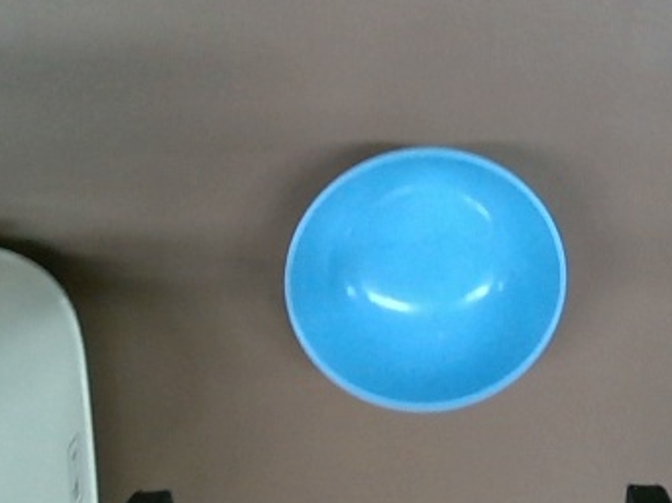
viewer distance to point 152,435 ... 0.462 m
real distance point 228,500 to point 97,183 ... 0.203 m
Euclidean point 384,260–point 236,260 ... 0.080 m
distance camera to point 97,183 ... 0.411 m
